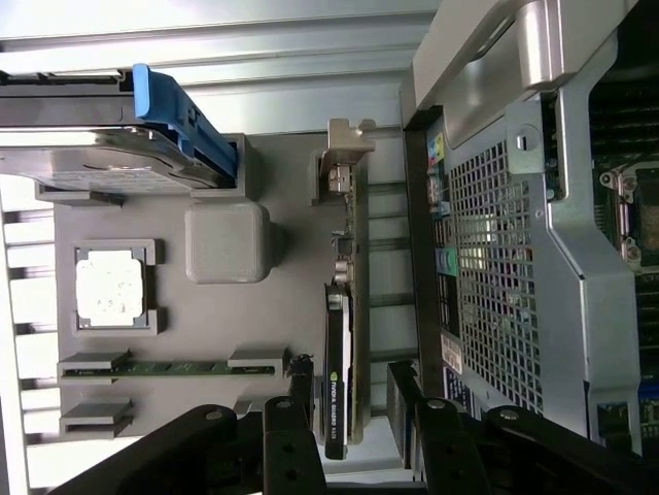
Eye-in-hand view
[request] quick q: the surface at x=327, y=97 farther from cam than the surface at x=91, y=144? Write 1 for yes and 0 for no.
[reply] 1
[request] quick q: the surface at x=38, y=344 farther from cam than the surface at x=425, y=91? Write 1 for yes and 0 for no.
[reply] 1
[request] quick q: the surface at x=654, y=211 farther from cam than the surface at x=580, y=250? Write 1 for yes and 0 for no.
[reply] 1
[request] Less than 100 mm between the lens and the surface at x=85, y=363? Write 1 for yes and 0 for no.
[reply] 0
